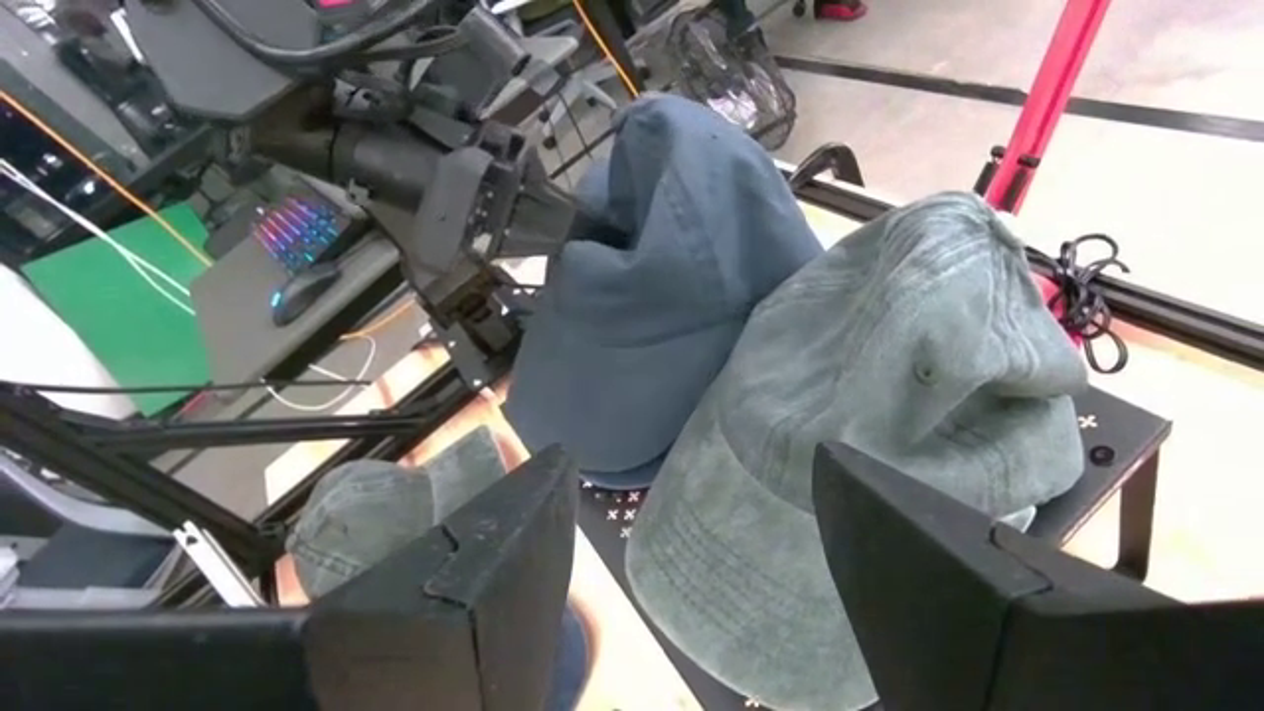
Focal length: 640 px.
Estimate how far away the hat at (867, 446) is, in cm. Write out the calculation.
Actual size: about 19.8 cm
Edge pixels: (681, 650), (1027, 273)
Apparent size = sqrt((1027 - 681)^2 + (650 - 273)^2) = 512 px
Distance = focal length * actual size / apparent size = 640 * 19.8 / 512 = 24.8 cm
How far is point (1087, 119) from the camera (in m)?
1.897
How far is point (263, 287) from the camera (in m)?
1.203
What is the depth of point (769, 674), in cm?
24.2
